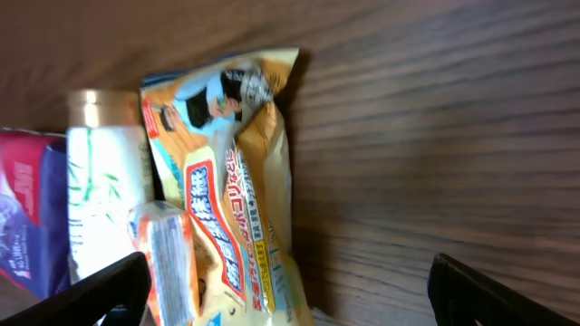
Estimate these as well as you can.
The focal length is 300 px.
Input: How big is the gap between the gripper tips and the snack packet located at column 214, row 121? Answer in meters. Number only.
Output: 0.088
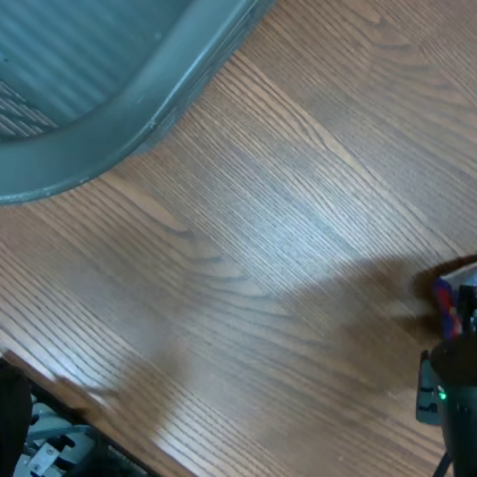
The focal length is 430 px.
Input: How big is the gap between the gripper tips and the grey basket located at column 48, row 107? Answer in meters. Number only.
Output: 0.379
